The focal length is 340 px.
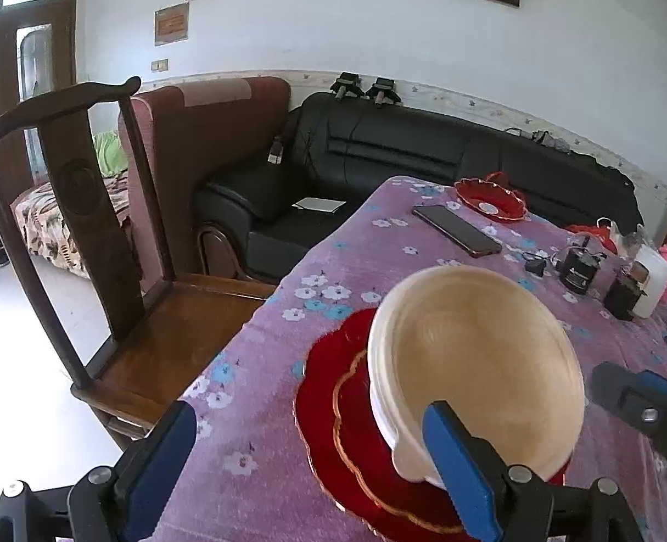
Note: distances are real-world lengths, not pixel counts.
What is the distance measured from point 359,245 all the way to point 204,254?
1139 millimetres

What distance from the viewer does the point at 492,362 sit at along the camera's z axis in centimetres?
21.5

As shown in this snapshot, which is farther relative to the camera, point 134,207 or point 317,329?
point 134,207

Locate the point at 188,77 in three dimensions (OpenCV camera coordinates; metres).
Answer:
(-0.929, -1.333, 1.851)

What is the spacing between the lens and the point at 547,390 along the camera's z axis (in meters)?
0.185

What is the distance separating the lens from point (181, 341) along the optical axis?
2.088 feet

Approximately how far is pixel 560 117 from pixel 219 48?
6.472 feet

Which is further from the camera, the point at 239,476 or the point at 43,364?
the point at 43,364

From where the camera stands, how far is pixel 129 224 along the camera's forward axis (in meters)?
1.230

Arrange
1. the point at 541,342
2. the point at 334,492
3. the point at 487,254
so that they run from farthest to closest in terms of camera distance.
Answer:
the point at 487,254 → the point at 541,342 → the point at 334,492

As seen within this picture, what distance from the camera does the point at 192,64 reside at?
5.898 feet

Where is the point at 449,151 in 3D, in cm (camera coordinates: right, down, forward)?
(52.9, -55.5, 141.7)

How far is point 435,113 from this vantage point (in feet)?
4.958

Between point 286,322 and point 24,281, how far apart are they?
435mm

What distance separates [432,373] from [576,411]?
0.342 ft

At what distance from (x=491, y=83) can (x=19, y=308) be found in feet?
9.101

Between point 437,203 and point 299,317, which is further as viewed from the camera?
point 437,203

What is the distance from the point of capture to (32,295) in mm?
374

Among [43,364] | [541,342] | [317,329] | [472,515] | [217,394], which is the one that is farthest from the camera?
[43,364]

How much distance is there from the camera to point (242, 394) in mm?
233

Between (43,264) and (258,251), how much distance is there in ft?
5.334

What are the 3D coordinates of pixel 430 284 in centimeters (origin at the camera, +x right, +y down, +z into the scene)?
(6.2, 0.8, 21.1)

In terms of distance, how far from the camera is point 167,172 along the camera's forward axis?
1099 millimetres
